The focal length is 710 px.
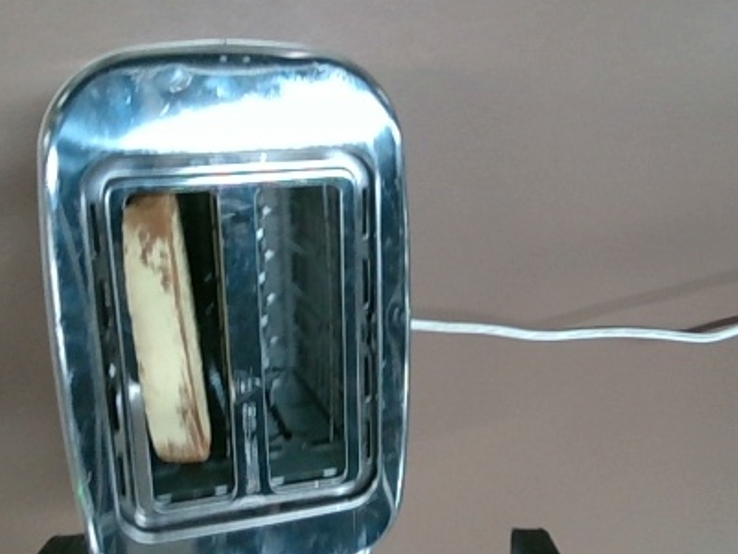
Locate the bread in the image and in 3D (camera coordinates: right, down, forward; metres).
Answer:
(162, 323), at (-0.085, 0.019, 0.290)

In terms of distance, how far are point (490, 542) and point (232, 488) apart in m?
0.338

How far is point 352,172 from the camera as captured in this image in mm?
302

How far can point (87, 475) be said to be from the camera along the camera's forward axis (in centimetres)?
29.4

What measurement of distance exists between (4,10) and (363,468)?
32.8 centimetres

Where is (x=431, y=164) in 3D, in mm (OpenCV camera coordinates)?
(43, -79, 504)

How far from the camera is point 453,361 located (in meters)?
0.543

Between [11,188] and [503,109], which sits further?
[503,109]

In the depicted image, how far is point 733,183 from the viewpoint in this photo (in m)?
0.587

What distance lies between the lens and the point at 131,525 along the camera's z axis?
0.304 metres

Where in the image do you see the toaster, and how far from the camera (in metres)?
(223, 540), 0.319 metres

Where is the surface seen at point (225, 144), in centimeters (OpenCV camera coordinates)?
(-5.7, -5.2, 28.0)

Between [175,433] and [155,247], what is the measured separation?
0.082 metres

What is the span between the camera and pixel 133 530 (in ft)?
0.997

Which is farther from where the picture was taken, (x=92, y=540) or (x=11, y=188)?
(x=11, y=188)

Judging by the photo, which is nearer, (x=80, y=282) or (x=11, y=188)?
(x=80, y=282)

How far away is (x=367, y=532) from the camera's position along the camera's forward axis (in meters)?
0.343

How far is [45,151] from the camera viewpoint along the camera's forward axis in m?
0.262

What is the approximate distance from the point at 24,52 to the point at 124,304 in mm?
218
